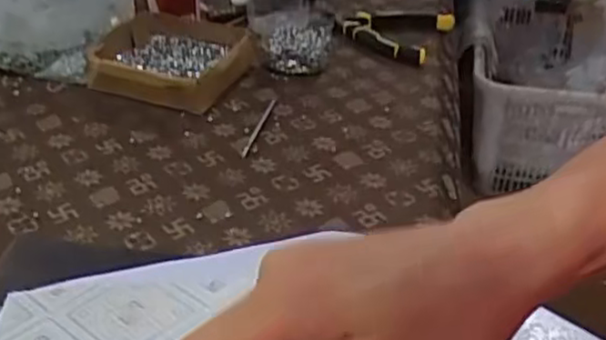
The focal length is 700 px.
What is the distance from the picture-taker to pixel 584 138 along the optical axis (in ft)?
5.539

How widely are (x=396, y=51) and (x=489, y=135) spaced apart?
1.045 metres

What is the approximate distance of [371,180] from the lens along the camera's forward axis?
0.579 meters

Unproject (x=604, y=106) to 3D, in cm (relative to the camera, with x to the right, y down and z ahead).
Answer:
(67.9, -14.3, 159.6)

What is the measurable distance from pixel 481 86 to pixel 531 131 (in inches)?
6.23

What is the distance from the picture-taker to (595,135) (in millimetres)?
1696

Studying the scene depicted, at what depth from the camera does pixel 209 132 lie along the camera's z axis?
626mm

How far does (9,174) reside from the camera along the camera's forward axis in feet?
1.869

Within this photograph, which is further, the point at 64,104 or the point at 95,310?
the point at 64,104

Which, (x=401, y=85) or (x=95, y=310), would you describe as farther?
(x=401, y=85)

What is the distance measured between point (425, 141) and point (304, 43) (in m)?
0.176

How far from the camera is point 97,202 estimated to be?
21.44 inches

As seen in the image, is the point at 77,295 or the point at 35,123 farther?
the point at 35,123

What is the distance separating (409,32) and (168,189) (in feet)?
1.237

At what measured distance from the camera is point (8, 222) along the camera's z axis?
1.726 feet

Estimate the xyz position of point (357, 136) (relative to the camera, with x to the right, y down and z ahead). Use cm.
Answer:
(4.8, -3.0, 63.1)

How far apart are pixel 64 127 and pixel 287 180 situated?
0.215 metres

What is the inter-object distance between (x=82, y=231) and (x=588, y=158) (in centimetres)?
35.9

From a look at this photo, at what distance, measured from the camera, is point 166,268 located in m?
0.469

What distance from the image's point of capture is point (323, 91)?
2.297 feet

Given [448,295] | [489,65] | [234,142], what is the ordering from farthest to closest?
[489,65]
[234,142]
[448,295]

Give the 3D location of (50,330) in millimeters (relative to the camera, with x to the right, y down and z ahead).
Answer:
(-152, 97, 424)

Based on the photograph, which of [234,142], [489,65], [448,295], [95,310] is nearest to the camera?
[448,295]
